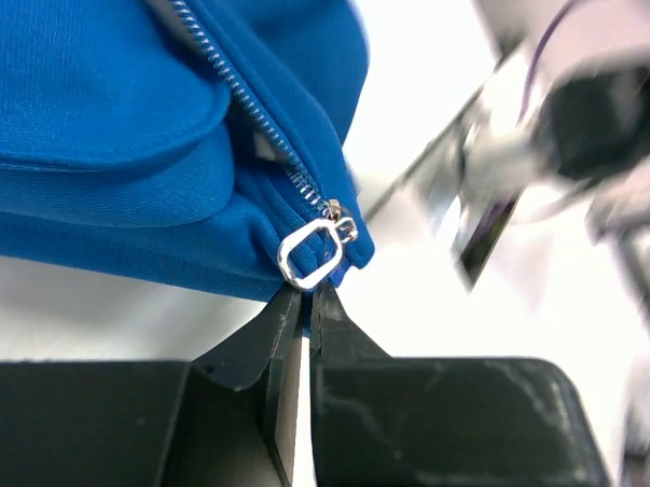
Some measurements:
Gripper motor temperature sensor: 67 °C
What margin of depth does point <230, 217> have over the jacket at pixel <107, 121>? 2.4 cm
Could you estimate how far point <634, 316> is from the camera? 73.0 cm
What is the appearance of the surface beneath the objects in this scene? The surface is pale, appearing white or off-white, and largely plain.
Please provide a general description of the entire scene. A dark gripper at the bottom of the view is positioned at the end of a zip on a piece of blue fabric, where a silver-coloured metal pull hangs. The fabric lies over a pale surface. The background on the right is blurred and contains dark and grey objects, along with a thin purple cable or cord.
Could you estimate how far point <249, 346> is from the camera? 8.8 cm
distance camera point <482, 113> 47.0 cm
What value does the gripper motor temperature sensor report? 67 °C
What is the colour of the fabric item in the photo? The fabric item is blue.
